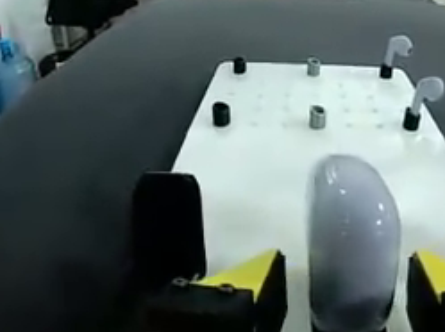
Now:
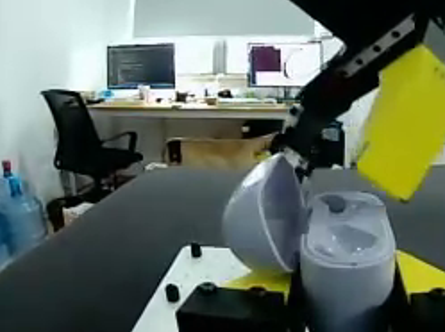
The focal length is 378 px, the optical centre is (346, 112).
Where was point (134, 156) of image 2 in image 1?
[129, 1]
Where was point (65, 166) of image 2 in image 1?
[57, 21]
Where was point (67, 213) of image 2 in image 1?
[60, 65]
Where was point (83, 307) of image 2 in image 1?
[97, 149]
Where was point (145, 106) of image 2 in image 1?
out of view
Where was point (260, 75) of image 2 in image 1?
out of view
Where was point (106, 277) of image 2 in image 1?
[124, 108]
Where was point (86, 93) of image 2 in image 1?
out of view
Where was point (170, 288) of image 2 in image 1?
[219, 108]
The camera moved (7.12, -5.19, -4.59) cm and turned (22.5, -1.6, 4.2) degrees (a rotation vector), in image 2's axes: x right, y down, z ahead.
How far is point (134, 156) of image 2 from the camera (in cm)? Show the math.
Same point in image 1: (129, 1)
Lens distortion: too large to triangulate
Depth: about 207.2 cm
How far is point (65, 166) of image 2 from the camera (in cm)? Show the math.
Same point in image 1: (57, 21)
Lens distortion: too large to triangulate
Depth: about 182.9 cm
